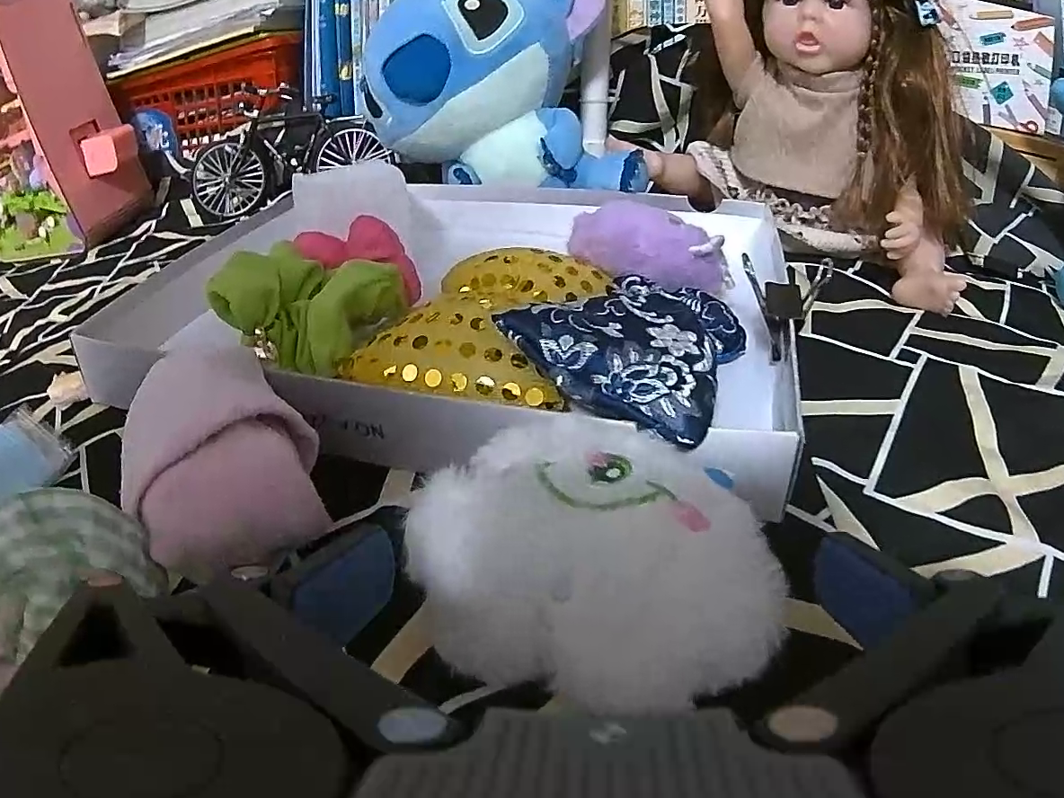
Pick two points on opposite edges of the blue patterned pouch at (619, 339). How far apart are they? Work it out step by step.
True size ≈ 6.7 cm
Endpoints: (533, 304), (715, 379)
Size in the image = √((715 − 533)² + (379 − 304)²) = 197 px
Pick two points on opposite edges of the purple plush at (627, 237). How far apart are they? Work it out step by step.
True size ≈ 7.0 cm
Endpoints: (573, 225), (725, 261)
Size in the image = √((725 − 573)² + (261 − 225)²) = 156 px
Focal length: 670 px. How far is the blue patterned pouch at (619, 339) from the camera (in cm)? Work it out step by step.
Depth = focal length × true size / size in the image = 670 × 6.7 / 197 = 22.8 cm
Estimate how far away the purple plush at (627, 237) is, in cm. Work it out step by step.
Depth = focal length × true size / size in the image = 670 × 7.0 / 156 = 30.1 cm
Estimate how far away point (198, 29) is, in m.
0.431
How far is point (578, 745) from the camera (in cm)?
5.3
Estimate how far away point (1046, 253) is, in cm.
37.5
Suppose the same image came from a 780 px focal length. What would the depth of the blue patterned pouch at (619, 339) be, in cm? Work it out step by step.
Depth = focal length × true size / size in the image = 780 × 6.7 / 197 = 26.5 cm
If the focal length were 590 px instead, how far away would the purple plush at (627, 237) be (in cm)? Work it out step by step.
Depth = focal length × true size / size in the image = 590 × 7.0 / 156 = 26.5 cm
